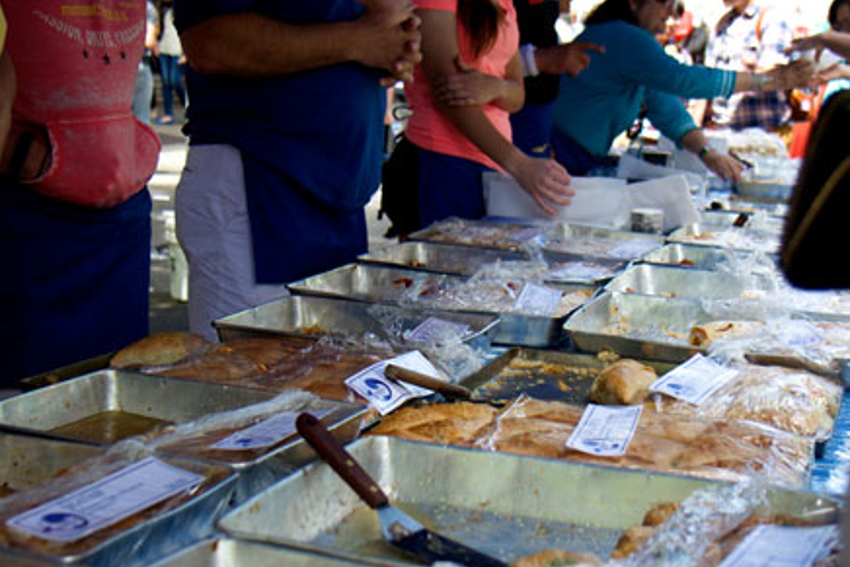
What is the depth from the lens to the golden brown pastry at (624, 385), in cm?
175.3
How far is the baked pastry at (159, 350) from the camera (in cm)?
189.6
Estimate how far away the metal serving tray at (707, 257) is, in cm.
294.1
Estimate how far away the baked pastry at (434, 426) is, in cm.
159.4
